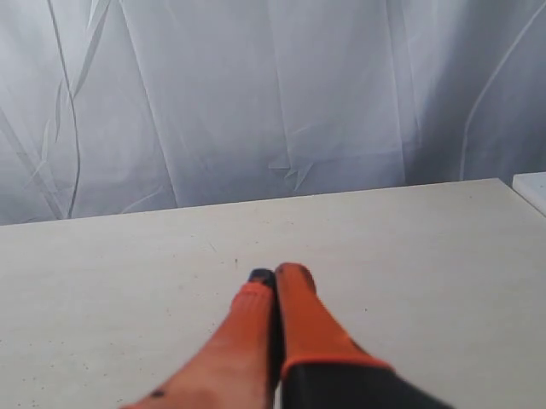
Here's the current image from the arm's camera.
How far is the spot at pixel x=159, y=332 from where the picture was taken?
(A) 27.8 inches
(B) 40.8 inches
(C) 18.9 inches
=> C
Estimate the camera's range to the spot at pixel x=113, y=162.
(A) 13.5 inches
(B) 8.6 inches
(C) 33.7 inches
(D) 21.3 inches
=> C
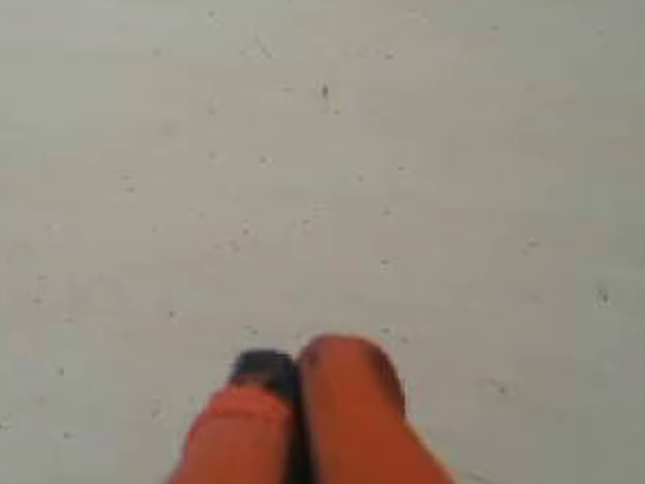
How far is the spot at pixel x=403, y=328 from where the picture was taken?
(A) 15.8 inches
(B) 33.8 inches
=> A
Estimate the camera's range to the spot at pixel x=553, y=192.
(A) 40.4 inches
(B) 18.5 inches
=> B
